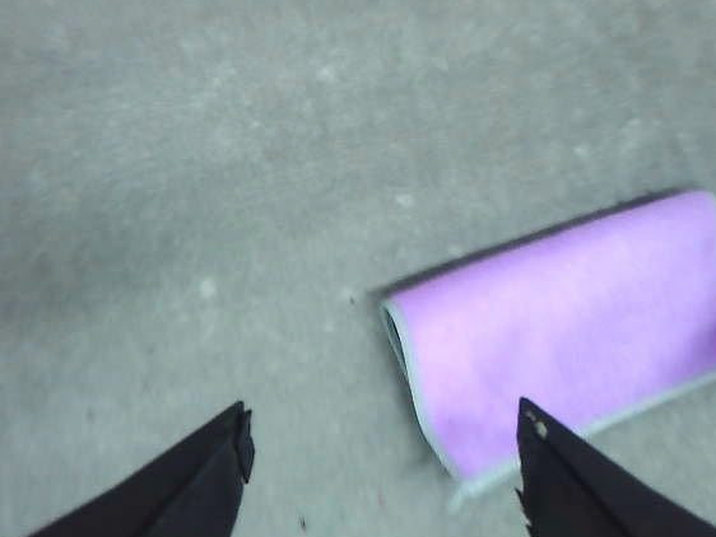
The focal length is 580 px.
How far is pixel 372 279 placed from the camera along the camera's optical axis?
1.127 feet

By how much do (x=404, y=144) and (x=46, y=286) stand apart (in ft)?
0.708

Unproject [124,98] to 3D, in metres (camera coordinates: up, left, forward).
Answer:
(0.095, 0.130, 0.333)

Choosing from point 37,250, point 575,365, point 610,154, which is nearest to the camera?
point 37,250

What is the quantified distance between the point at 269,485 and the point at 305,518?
27 mm

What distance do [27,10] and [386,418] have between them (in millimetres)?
303

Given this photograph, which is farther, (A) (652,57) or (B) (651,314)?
(A) (652,57)

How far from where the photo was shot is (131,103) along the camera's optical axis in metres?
0.333

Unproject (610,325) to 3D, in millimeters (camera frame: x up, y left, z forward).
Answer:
(-36, -159, 358)

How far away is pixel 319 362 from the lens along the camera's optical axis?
330 mm

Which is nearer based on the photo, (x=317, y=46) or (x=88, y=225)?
(x=88, y=225)

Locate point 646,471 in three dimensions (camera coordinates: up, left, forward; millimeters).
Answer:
(-129, -183, 360)

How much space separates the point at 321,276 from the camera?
0.338 meters

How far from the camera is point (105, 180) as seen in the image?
324 mm

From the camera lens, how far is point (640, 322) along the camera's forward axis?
14.31 inches

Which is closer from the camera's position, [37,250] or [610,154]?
[37,250]

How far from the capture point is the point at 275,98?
35.1 cm

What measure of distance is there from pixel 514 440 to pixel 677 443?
122 mm

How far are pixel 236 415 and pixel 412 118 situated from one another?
11.20 inches

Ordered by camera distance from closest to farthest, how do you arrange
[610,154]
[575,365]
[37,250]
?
[37,250] < [575,365] < [610,154]

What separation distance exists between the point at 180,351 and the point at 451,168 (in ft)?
0.641

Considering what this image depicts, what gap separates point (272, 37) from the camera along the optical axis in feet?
1.169

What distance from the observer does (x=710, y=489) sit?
36.7 cm
